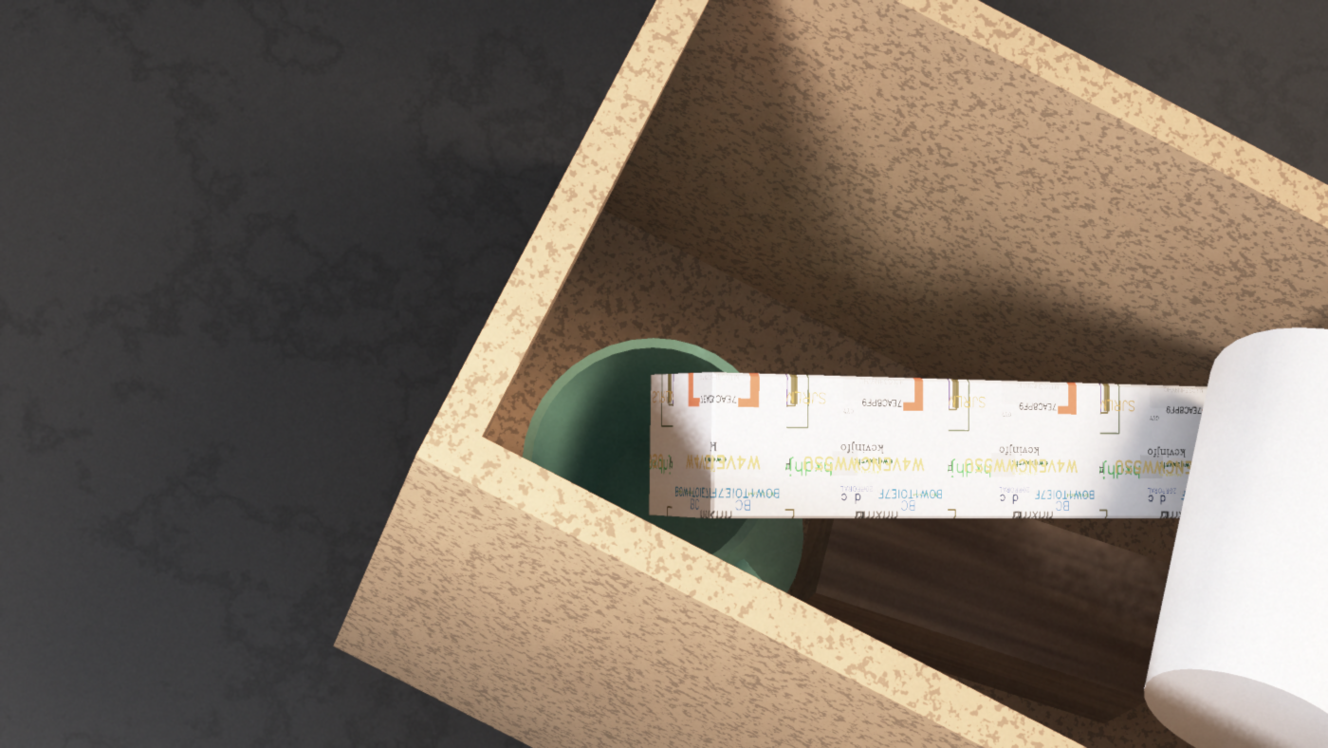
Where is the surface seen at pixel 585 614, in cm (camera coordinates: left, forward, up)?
(2.2, 73.1, -6.7)

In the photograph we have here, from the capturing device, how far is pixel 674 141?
88.0 cm

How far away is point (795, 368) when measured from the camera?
944 mm

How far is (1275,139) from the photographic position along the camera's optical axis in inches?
40.25

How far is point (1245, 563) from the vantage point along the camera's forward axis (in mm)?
726

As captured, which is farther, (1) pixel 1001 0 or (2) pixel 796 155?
(1) pixel 1001 0

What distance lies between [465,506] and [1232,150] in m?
0.247

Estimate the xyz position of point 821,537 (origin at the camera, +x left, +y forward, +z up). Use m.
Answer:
(-0.054, 0.895, -0.056)

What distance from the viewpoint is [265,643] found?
2.869 feet

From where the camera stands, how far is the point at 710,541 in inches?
34.48

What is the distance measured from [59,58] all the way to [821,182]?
27.7 cm

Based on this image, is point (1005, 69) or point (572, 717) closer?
point (1005, 69)

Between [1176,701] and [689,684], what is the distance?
13.8cm

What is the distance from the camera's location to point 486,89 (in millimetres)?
957

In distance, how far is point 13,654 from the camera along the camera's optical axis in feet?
2.807

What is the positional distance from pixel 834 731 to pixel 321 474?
0.246 meters
